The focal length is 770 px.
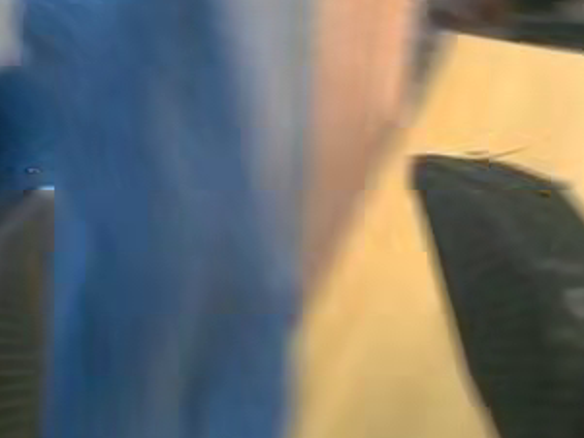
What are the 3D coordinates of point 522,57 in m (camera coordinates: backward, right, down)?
(-0.434, 0.125, -0.089)

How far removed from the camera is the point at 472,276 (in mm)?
91

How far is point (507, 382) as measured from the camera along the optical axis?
8.4 centimetres

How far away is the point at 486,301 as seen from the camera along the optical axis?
87 millimetres

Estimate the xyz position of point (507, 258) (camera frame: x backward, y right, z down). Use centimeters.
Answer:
(-8.1, 2.1, 0.4)

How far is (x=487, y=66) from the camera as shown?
42.4 cm

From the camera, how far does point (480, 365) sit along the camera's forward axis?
91 mm

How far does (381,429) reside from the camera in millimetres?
243

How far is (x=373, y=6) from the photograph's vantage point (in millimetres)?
350

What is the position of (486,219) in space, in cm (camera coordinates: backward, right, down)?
(-8.8, 2.1, 0.0)

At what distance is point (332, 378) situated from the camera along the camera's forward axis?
256 millimetres

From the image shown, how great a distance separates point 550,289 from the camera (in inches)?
3.00
